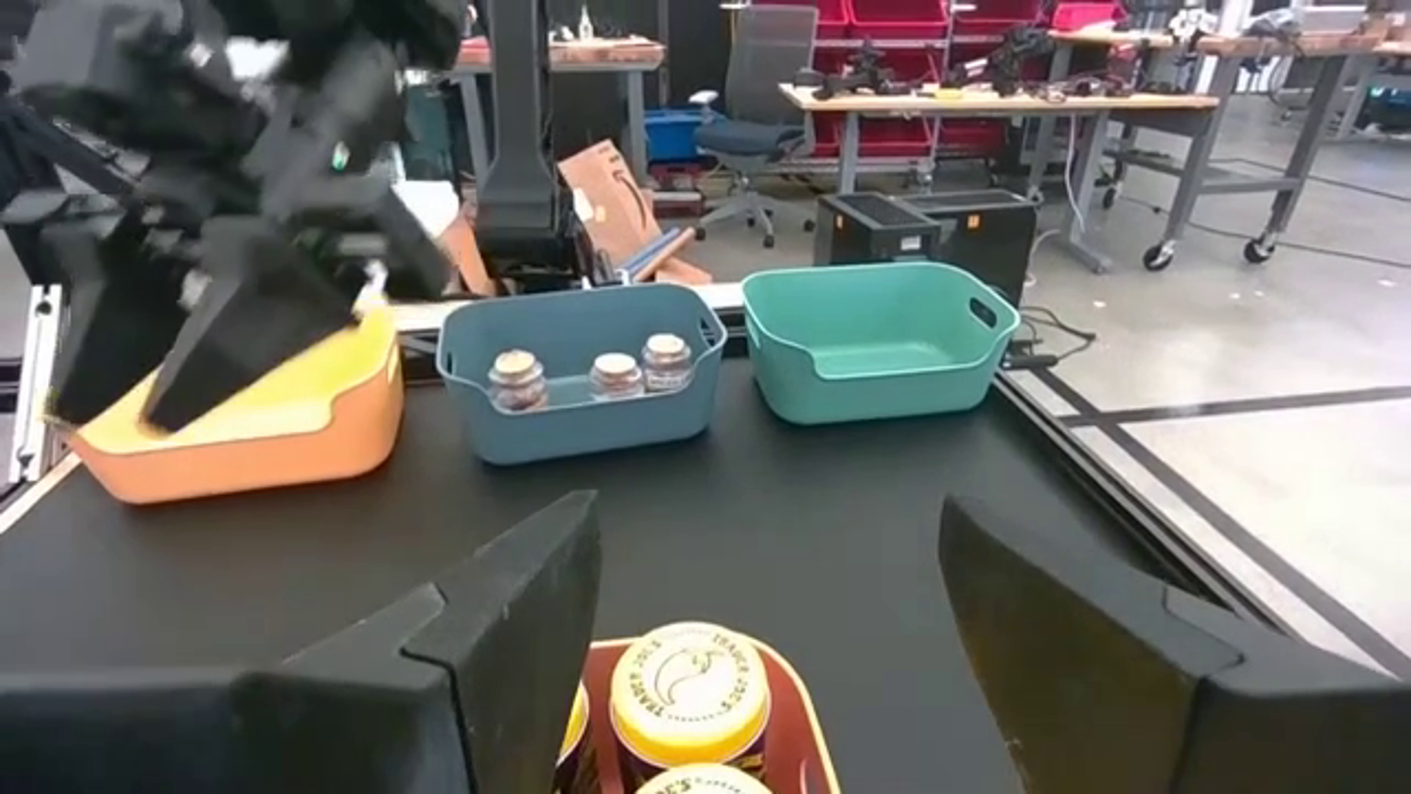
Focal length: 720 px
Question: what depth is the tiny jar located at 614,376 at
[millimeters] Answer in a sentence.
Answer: The depth of the tiny jar located at 614,376 is 513 mm.

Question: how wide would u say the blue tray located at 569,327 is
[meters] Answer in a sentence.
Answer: The width across the blue tray located at 569,327 works out to 0.186 m.

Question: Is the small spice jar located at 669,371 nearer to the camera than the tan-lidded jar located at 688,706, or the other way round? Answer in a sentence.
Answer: In the comparison between the tan-lidded jar located at 688,706 and the small spice jar located at 669,371, the closer to the camera is the tan-lidded jar.

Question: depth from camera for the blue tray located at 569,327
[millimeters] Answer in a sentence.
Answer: The camera is separated from the blue tray located at 569,327 by 597 mm.

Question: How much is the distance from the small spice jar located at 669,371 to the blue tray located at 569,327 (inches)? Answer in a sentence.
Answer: The small spice jar located at 669,371 and the blue tray located at 569,327 sit about 4.3 in from each other.

